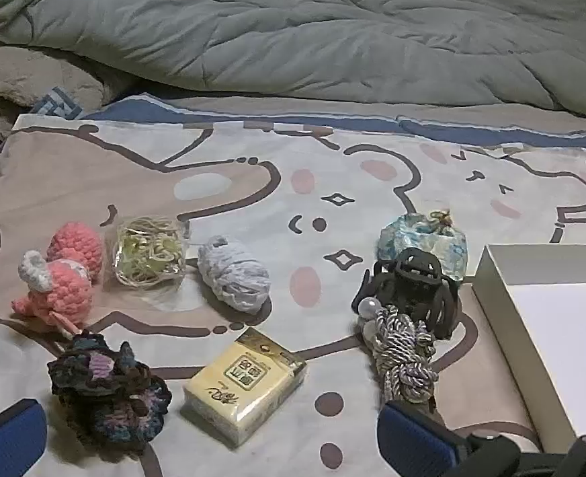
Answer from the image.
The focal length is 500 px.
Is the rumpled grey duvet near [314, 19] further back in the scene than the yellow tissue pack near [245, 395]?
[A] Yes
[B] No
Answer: [A]
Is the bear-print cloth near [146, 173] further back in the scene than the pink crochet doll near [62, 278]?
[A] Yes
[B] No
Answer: [A]
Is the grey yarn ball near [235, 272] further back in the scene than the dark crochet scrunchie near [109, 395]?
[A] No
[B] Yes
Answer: [B]
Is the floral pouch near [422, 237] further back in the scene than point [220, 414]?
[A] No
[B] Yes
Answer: [B]
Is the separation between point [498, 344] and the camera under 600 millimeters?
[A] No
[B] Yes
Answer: [B]
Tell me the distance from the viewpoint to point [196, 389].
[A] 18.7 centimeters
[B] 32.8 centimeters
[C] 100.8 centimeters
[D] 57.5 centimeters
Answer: [B]
